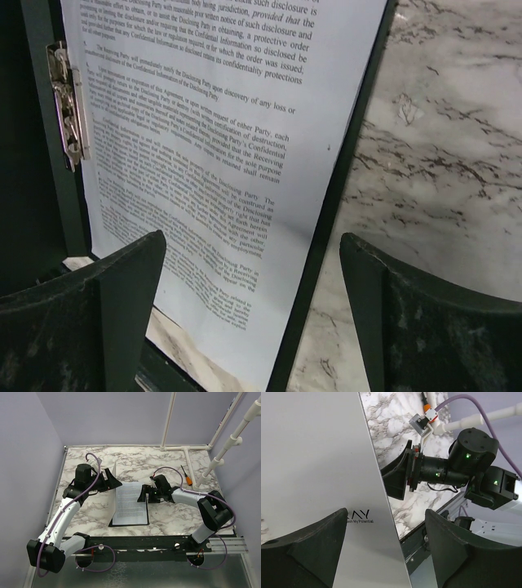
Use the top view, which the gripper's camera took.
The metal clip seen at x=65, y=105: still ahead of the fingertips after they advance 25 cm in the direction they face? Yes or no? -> No
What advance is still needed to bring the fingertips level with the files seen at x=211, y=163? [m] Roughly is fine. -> ~0.05 m
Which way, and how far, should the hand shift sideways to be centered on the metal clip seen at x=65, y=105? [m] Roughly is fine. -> Left 0.15 m
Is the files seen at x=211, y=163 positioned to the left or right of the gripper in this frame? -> Left
